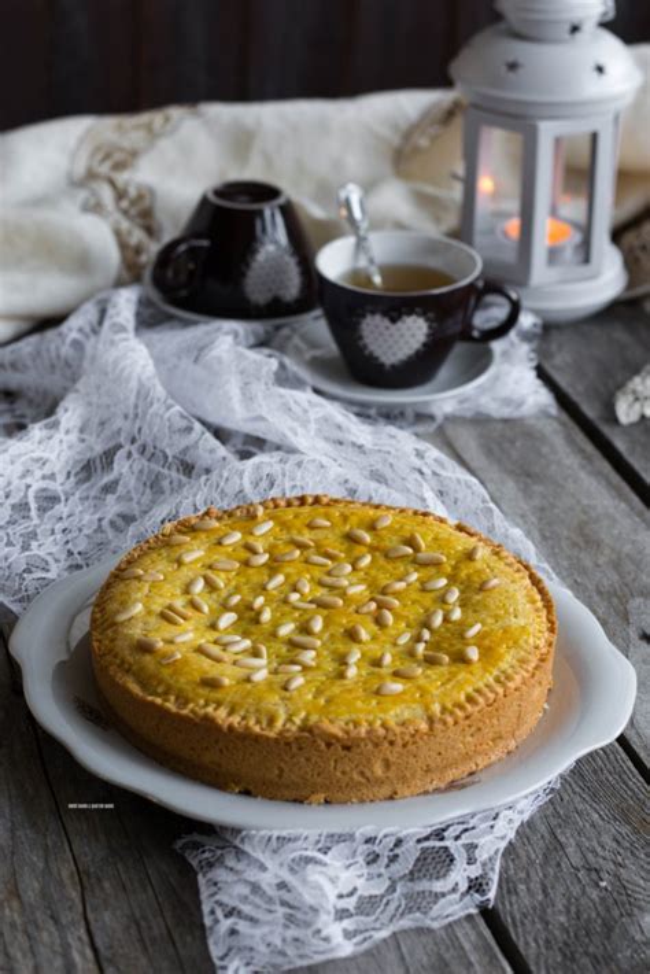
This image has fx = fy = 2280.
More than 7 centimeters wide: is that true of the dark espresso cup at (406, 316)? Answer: yes
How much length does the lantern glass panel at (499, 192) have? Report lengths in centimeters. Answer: 9.0 centimeters
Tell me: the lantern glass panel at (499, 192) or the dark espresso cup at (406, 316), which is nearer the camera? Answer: the dark espresso cup
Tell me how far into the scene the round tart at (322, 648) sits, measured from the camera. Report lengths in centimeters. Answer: 103.9 centimeters
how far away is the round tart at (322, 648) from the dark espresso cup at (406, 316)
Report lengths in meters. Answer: 0.376 meters
